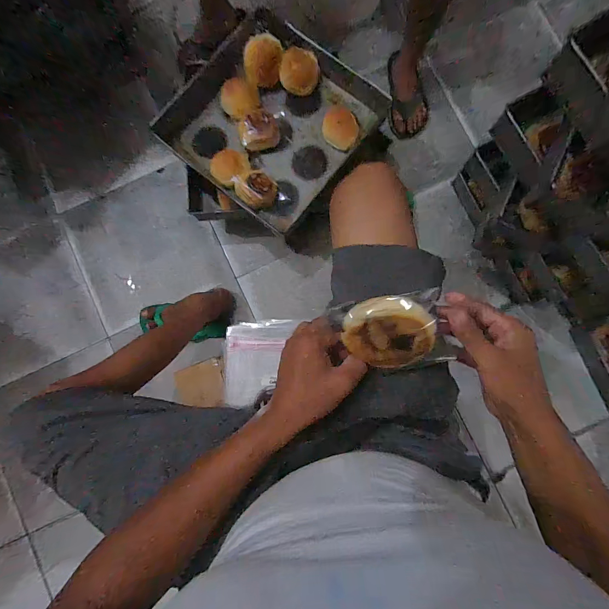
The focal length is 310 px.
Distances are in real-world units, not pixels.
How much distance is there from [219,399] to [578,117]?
2.437 ft

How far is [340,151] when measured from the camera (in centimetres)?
78.1

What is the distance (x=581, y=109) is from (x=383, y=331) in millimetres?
528

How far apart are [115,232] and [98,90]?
383 mm

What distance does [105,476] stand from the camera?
453 mm

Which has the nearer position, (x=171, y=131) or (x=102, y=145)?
(x=171, y=131)

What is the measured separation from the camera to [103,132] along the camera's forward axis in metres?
0.915

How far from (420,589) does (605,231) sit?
684mm

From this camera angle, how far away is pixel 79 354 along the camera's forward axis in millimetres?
899

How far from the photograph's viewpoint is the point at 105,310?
932 millimetres

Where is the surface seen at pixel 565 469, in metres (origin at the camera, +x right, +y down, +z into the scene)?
(0.252, 0.159, 0.297)

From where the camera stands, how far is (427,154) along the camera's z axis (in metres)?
0.923

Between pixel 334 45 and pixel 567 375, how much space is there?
1.269 m

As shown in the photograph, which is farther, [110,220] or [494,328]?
[110,220]

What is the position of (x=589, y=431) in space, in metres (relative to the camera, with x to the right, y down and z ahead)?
(0.837, 0.374, 0.904)

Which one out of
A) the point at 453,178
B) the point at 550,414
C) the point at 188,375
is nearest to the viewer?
the point at 550,414

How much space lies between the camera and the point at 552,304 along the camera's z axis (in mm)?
790

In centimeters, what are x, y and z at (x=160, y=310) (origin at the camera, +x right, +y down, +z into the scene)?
(-38.9, 1.5, 85.8)

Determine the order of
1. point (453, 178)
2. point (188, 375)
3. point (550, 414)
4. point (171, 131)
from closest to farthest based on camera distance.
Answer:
point (550, 414) → point (188, 375) → point (171, 131) → point (453, 178)

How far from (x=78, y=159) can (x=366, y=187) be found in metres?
0.911

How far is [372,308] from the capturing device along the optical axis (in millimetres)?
324

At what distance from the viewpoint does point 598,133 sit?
486 mm

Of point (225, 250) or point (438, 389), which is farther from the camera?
point (225, 250)
